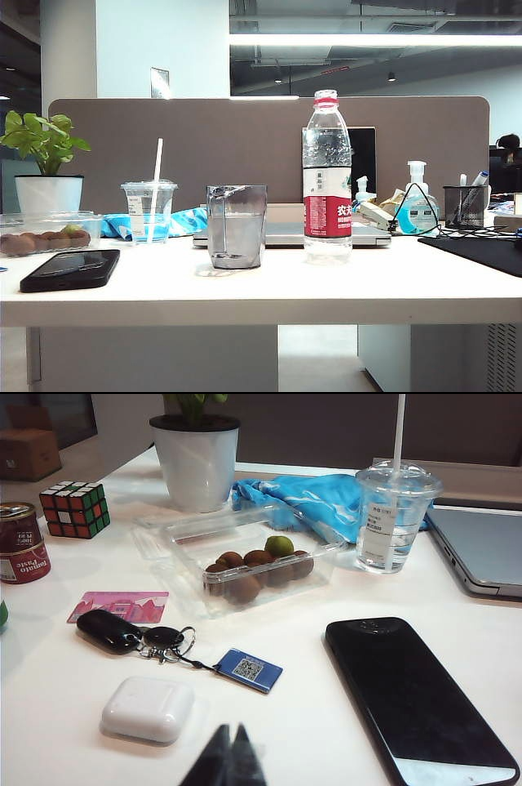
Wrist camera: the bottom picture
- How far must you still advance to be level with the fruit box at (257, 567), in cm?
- 24.0 centimeters from the fingertips.
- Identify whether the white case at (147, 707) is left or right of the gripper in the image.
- Pretty sure it's left.
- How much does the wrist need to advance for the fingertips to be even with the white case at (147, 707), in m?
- Around 0.109 meters to go.
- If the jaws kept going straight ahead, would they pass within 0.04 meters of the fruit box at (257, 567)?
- No
